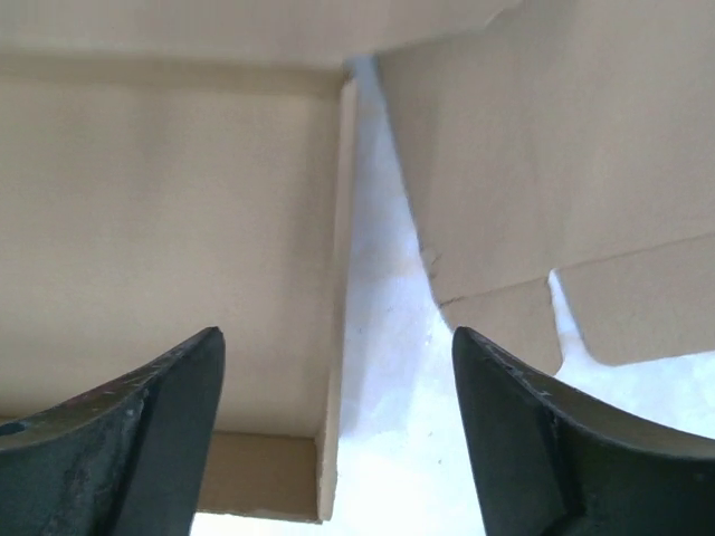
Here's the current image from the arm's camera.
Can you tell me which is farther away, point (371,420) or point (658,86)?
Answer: point (371,420)
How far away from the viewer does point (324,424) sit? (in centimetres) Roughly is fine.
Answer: 25 cm
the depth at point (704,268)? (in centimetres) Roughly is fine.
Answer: 23 cm
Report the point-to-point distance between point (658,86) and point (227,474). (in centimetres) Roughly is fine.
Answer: 27 cm
